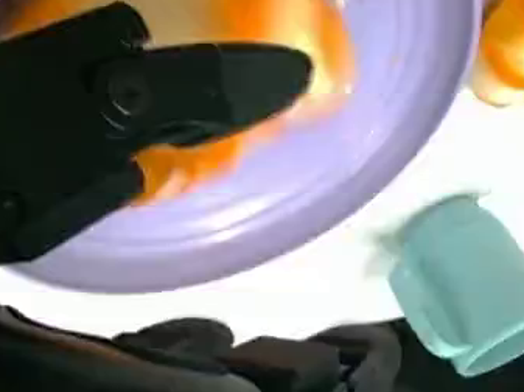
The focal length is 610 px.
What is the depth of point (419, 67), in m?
0.249
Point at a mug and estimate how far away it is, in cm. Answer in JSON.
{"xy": [475, 297], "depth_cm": 35.4}
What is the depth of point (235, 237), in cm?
29.7
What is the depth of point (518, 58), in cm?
25.1
